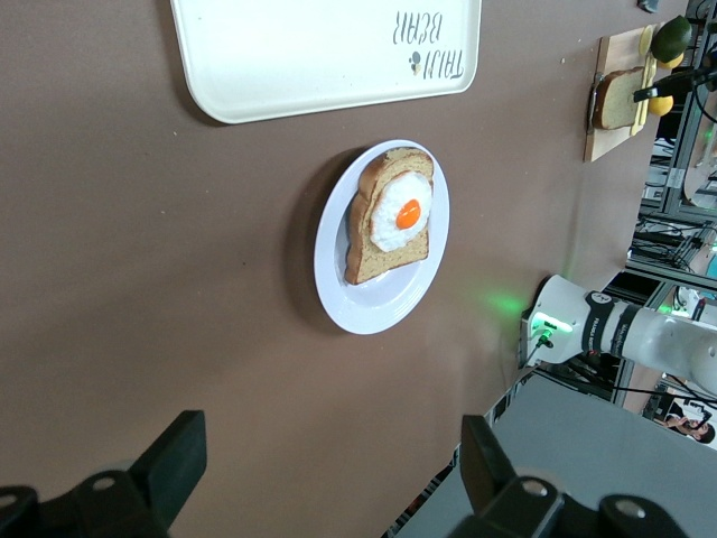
How far ahead of the fingertips is the plate @ (336, 280), measured along the gripper's pointing direction?
A. 9.6 cm
B. 28.9 cm
C. 16.7 cm
B
Work out whether, in its camera frame, the gripper shifts up or down to point straight at the plate @ (336, 280).
A. up
B. down
A
